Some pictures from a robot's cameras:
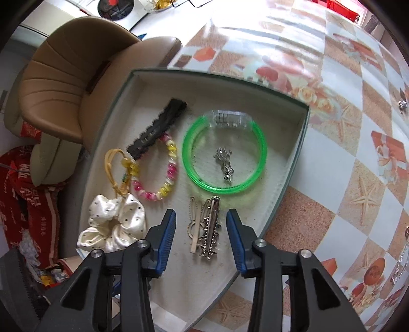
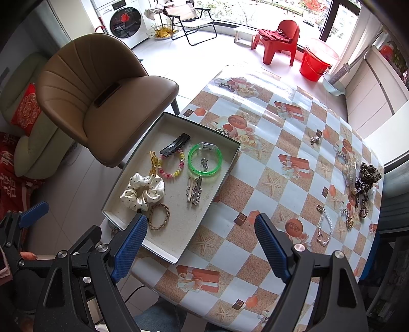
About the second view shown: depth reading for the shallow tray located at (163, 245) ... 12.3 inches
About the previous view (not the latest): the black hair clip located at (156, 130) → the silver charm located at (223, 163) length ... 3.1 inches
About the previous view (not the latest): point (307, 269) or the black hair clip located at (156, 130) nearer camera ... point (307, 269)
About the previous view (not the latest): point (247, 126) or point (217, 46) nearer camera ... point (247, 126)
